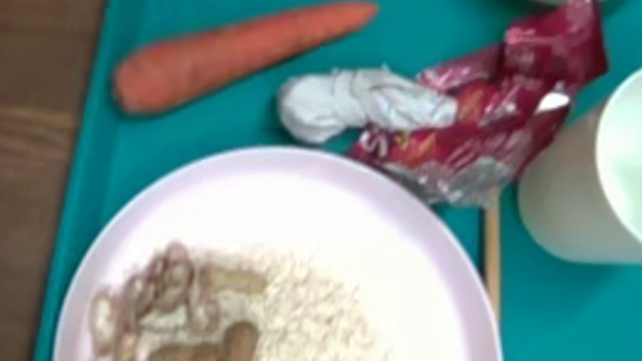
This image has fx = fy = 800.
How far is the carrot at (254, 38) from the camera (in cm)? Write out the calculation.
Physical size ≈ 11.6 cm
Endpoints: (117, 93), (350, 0)
Size in pixels = √((350 − 117)² + (93 − 0)²) = 251 px
Distance = focal length × physical size ÷ size in pixels = 800 × 11.6 ÷ 251 = 37.0 cm
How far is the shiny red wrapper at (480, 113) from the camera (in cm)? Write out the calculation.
Physical size ≈ 11.1 cm
Endpoints: (406, 186), (597, 2)
Size in pixels = √((597 − 406)² + (186 − 2)²) = 265 px
Distance = focal length × physical size ÷ size in pixels = 800 × 11.1 ÷ 265 = 33.5 cm
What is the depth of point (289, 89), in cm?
33.9
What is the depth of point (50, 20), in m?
0.372
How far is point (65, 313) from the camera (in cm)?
32.5
